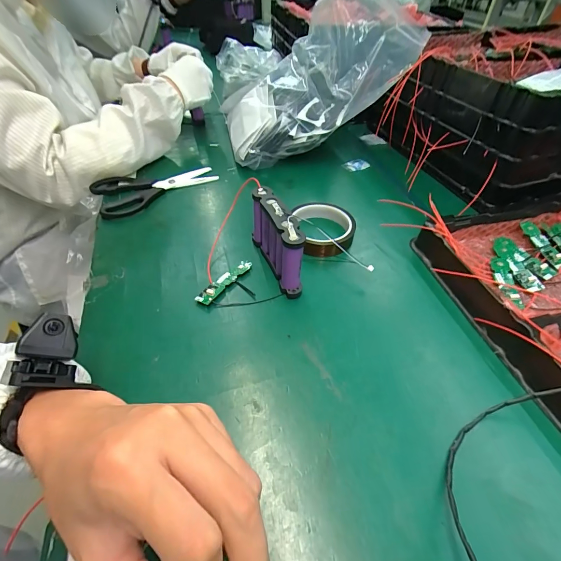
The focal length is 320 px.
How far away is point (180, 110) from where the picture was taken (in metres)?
0.572

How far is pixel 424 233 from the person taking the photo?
42.4 centimetres

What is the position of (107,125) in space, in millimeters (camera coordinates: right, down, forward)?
(-283, -254, 531)

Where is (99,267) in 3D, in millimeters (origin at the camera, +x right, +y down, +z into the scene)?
(-226, -16, 404)

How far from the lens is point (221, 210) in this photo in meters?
0.494

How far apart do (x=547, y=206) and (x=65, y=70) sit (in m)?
0.933

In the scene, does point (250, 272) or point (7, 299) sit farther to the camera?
point (7, 299)

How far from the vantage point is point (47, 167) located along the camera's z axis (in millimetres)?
478

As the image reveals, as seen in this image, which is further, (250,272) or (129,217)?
(129,217)

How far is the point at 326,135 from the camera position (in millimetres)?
542

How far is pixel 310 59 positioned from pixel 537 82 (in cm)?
34.0

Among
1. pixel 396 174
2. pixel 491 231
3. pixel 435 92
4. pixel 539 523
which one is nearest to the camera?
pixel 539 523

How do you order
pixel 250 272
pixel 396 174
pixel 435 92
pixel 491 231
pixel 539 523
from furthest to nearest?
pixel 396 174, pixel 435 92, pixel 491 231, pixel 250 272, pixel 539 523

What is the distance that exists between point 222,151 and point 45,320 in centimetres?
53.2

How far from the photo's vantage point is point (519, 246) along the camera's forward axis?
1.381 feet

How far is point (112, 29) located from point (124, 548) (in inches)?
57.50

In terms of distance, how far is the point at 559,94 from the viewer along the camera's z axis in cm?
37.1

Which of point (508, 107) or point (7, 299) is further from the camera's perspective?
point (7, 299)

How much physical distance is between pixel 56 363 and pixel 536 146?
1.824 ft

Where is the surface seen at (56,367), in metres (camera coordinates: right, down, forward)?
(-0.156, 0.060, 0.225)

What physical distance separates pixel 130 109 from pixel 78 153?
11.2 centimetres

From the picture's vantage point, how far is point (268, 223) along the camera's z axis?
1.207 ft

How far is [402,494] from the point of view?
0.240 m
